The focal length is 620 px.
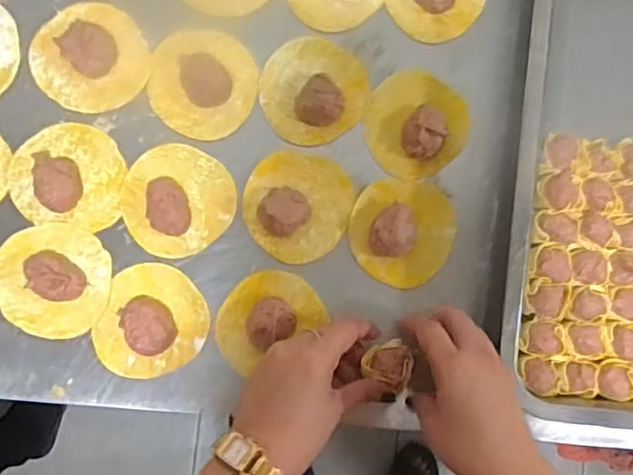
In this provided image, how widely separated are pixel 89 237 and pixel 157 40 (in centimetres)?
15.6

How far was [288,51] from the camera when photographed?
0.496 meters

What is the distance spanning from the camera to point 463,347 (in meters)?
0.387

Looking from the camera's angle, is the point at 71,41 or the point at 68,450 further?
the point at 68,450

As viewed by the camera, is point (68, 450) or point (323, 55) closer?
point (323, 55)

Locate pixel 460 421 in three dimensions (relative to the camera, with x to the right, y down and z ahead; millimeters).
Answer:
(86, 110, 354)

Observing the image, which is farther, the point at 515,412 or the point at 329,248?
the point at 329,248

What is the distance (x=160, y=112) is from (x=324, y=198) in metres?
0.138

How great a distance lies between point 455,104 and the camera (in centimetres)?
48.9

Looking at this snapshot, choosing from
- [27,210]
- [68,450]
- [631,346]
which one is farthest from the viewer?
[68,450]

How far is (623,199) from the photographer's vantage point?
0.447 m

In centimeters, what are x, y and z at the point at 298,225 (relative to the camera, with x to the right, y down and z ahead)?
(-1.3, -0.8, 46.4)

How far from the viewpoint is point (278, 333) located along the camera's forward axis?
0.441m

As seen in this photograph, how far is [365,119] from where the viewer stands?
0.490 m

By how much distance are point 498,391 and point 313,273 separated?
17.1cm

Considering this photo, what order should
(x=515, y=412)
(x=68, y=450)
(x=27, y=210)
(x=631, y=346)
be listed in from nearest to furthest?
(x=515, y=412)
(x=631, y=346)
(x=27, y=210)
(x=68, y=450)

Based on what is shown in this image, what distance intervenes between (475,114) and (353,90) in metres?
0.098

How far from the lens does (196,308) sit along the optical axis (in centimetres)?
46.5

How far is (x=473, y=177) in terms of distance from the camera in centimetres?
48.5

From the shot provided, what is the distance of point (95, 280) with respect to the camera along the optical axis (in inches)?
18.48

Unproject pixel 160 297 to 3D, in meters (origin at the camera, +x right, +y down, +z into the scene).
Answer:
(-0.113, 0.045, 0.466)

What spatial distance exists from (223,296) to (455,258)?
0.179m

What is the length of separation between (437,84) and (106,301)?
0.300m
